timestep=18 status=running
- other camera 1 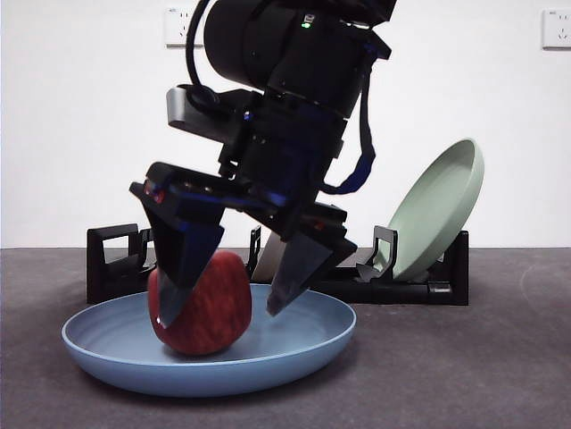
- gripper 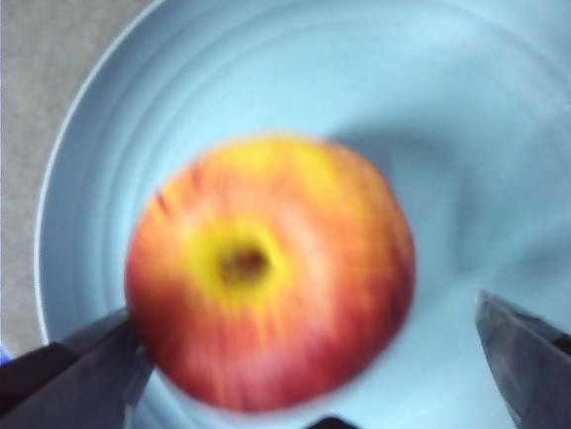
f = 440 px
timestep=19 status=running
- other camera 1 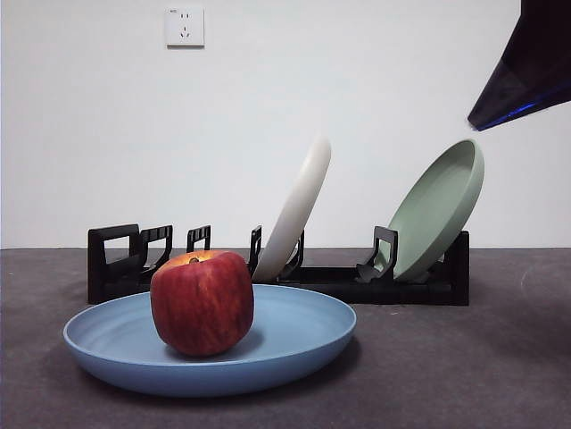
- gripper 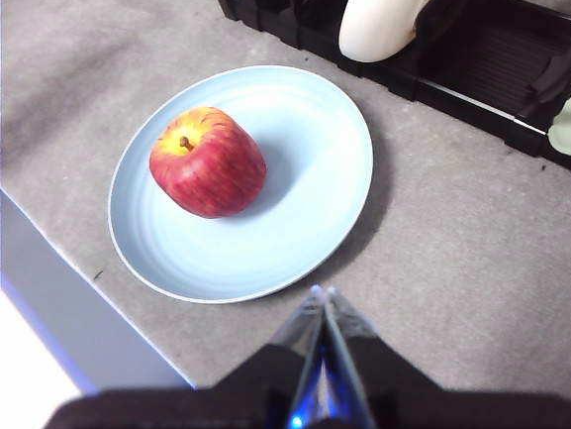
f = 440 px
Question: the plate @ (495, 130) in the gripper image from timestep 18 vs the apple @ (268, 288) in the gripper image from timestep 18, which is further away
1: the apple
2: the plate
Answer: 2

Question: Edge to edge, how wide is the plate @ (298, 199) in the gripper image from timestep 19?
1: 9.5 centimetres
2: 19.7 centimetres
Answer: 2

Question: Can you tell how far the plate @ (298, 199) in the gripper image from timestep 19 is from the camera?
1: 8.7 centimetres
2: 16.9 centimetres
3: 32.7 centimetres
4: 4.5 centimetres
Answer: 3

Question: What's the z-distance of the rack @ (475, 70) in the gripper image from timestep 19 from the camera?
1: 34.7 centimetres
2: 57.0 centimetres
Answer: 1

